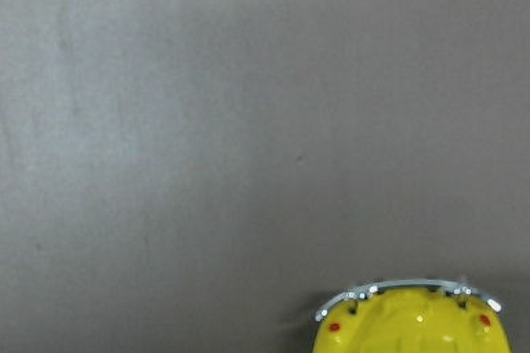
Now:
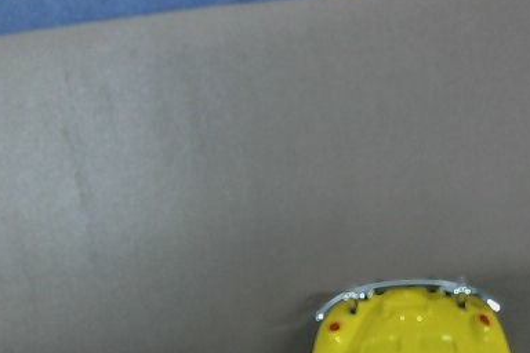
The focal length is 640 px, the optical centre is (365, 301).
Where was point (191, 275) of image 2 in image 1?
[176, 133]
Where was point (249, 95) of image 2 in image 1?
out of view
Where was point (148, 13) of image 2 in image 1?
out of view
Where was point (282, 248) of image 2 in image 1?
[271, 105]
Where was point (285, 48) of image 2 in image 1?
out of view
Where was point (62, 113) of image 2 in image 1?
out of view
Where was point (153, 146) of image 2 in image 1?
out of view
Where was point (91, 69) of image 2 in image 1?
out of view
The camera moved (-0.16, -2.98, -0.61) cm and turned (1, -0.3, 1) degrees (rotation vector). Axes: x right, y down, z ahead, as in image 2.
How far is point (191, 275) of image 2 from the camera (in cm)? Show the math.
Match in image 1: (176, 133)
Lens distortion: small
Without the rotation = (176, 133) rotated by (-1, 0.3, -1) degrees = (178, 148)
Parallax in y = 148 - 275 = -127 px
Pixels from centre = 148 - 301 = -153 px
Depth = (focal length × move down - pixels from centre × move ahead) / parallax = (640 × (-2.98) - (-153) × (-0.61)) / (-127) = (-1907.2 - 93.33) / (-127) = -2000.53 / (-127) = 15.8 cm
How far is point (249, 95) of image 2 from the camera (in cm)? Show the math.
Match in image 1: out of view, so can't triangulate
Estimated depth ≈ 15.1 cm
